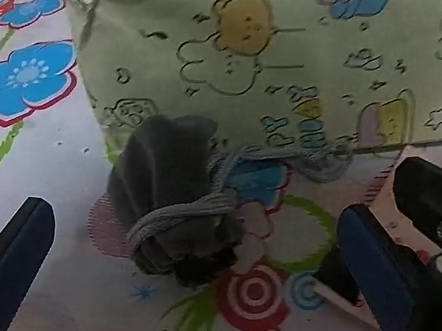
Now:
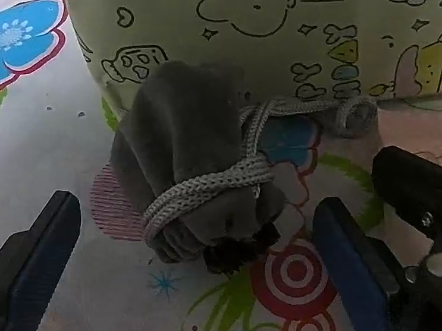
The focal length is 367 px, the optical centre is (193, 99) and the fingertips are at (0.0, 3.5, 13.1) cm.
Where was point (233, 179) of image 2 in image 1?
[198, 209]
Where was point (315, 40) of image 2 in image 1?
[281, 99]
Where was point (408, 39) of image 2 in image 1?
[367, 98]
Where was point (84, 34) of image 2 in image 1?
[90, 86]
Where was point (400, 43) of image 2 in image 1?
[359, 101]
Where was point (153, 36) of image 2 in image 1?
[145, 91]
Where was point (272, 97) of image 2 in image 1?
[244, 144]
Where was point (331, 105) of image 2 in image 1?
[299, 152]
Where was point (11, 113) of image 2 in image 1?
[25, 143]
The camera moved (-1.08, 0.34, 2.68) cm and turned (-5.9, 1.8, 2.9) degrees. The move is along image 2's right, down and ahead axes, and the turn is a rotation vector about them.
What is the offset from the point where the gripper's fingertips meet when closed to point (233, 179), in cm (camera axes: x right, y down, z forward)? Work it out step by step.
Match in image 1: (198, 209)
Lens distortion: small
Corrected for the turn = (198, 209) rotated by (5.9, -1.8, -2.9) degrees = (191, 169)
Shift in x = 191 - 233 = -42 px
Pixels from centre = 191 - 193 = -2 px
Depth = (focal length * move right - pixels from centre * move ahead) / shift = (367 * (-1.08) - (-2) * 2.68) / (-42) = (-396.36 - (-5.36)) / (-42) = -391 / (-42) = 9.3 cm
Right of the camera = (x - centre x) * depth / focal length = (233 - 193) * 9.3 / 367 = 1.0 cm
Down from the camera = (y - centre y) * depth / focal length = (179 - 99) * 9.3 / 367 = 2.0 cm
From the fingertips = (right, down, depth) - fingertips = (1.0, 2.0, 9.3) - (0.0, 3.5, 13.1) = (1.0, -1.5, -3.8) cm
Would the fingertips close on that exact spot? no
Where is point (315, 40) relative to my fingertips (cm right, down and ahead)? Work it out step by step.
Match in image 1: (281, 99)
Lens distortion: small
Corrected for the turn = (281, 99) rotated by (5.9, -1.8, -2.9) degrees = (268, 57)
Shift in x = 268 - 315 = -47 px
Pixels from centre = 268 - 193 = 75 px
Depth = (focal length * move right - pixels from centre * move ahead) / shift = (367 * (-1.08) - 75 * 2.68) / (-47) = (-396.36 - 201) / (-47) = -597.36 / (-47) = 12.7 cm
Right of the camera ≈ 4.4 cm
Down from the camera ≈ -2.1 cm
From the fingertips = (right, down, depth) - fingertips = (4.4, -2.1, 12.7) - (0.0, 3.5, 13.1) = (4.4, -5.6, -0.4) cm
Would the fingertips close on that exact spot? no
